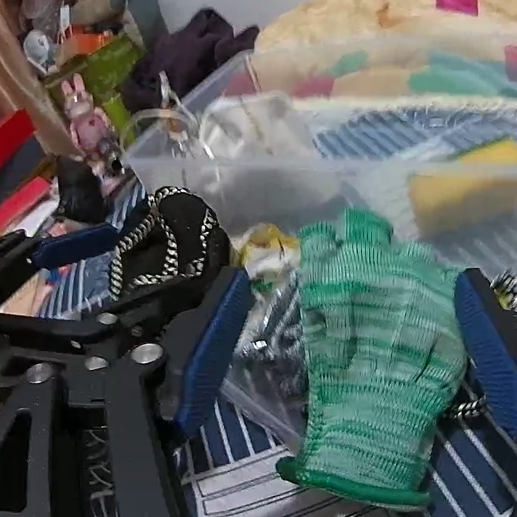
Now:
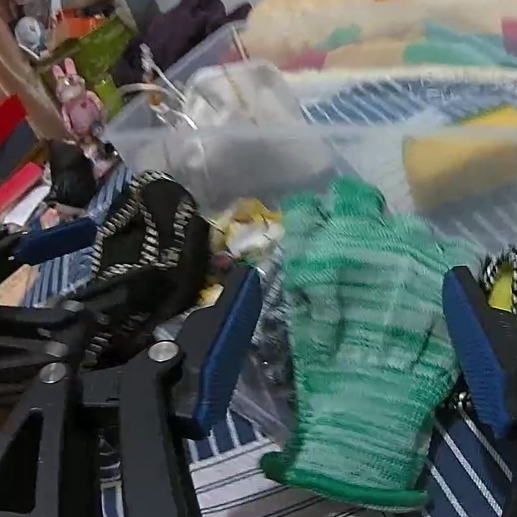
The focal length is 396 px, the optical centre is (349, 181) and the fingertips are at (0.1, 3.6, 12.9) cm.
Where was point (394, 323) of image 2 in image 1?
[400, 340]
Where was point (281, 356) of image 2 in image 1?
[297, 370]
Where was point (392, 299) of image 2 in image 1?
[399, 318]
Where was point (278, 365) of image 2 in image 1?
[293, 378]
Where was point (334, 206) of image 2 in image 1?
[346, 234]
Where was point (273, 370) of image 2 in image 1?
[288, 383]
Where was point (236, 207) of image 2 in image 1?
[253, 232]
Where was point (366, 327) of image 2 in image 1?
[375, 344]
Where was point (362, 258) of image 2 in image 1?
[372, 282]
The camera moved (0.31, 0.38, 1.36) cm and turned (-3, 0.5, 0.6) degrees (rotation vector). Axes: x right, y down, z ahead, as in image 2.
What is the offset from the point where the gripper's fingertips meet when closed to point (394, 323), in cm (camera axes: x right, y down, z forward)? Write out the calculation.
Same point in image 1: (400, 340)
Lens distortion: too large to triangulate
Estimated depth ~ 11.5 cm
Right of the camera ~ 1.4 cm
Down from the camera ~ 4.4 cm
Offset = (right, down, depth) - fingertips = (1.4, 4.4, 11.5) - (0.1, 3.6, 12.9) = (1.3, 0.8, -1.4) cm
If I closed now, would that point be between the fingertips? yes
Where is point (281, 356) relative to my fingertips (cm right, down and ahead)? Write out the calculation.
Same point in image 1: (297, 370)
Lens distortion: significant, but it mostly cancels in the depth
Without the rotation = (297, 370) rotated by (3, -0.5, -0.6) degrees = (297, 346)
Disparity in x = 297 - 281 = 16 px
Pixels from centre = 297 - 349 = -52 px
Depth = (focal length * move right - pixels from centre * move ahead) / disparity = (396 * 0.31 - (-52) * 1.36) / 16 = (122.76 - (-70.72)) / 16 = 193.48 / 16 = 12.1 cm
Right of the camera ~ -2.3 cm
Down from the camera ~ 5.8 cm
Offset = (right, down, depth) - fingertips = (-2.3, 5.8, 12.1) - (0.1, 3.6, 12.9) = (-2.4, 2.2, -0.8) cm
If I closed now, would that point be between the fingertips? no
